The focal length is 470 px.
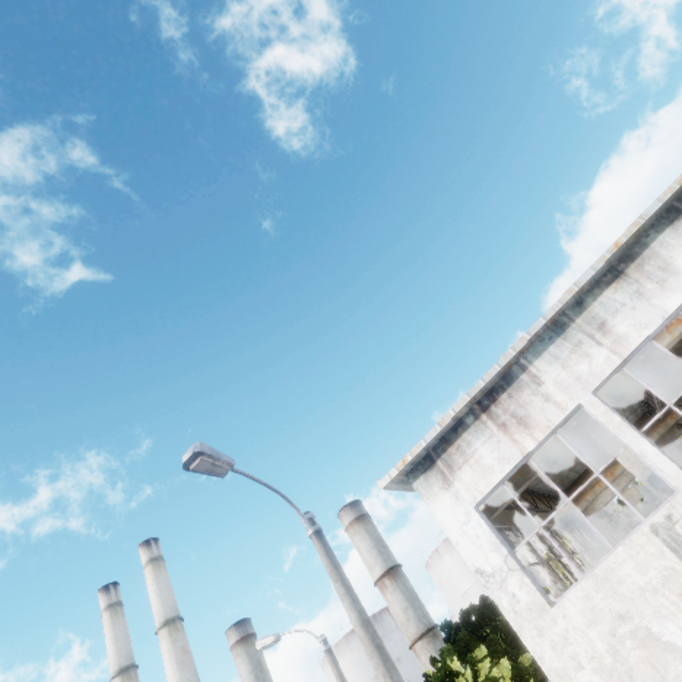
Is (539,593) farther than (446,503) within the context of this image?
No

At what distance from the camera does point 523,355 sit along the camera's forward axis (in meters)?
12.2

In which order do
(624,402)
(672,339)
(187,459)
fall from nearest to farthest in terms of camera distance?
(187,459) < (672,339) < (624,402)

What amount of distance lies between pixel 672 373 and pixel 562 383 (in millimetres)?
16521

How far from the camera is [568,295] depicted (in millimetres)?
11539

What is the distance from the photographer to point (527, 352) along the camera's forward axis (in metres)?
12.2

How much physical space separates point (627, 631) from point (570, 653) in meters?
1.27

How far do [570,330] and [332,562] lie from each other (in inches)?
315

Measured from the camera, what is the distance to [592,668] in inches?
376

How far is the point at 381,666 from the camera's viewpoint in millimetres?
7685

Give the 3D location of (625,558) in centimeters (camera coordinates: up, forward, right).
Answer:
(-457, 969, 605)

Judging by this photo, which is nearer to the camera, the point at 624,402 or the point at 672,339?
the point at 672,339

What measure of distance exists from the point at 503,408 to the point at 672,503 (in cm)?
409

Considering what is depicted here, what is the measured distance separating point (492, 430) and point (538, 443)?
1.18 m

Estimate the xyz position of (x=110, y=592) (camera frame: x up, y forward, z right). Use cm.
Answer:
(-2575, 5170, -2343)

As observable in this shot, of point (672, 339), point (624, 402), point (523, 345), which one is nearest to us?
point (523, 345)

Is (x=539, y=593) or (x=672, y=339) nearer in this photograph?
(x=539, y=593)

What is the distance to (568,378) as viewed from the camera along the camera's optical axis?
11.4 meters

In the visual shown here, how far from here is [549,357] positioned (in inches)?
465

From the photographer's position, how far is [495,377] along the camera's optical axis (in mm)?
12253

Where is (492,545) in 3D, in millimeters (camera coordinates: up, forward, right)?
(-4921, 11342, 3735)

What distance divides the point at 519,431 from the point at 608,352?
2.92 m

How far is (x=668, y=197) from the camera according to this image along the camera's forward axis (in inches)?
424
